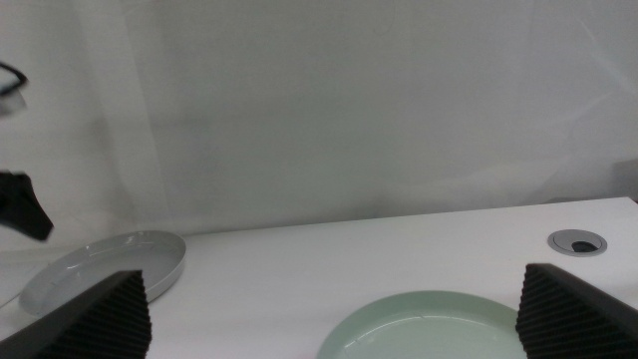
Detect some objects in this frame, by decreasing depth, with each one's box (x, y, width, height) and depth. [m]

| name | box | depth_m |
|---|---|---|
| gray plate | [19, 231, 166, 86] | 0.603 |
| light green plate | [317, 291, 209, 68] | 0.398 |

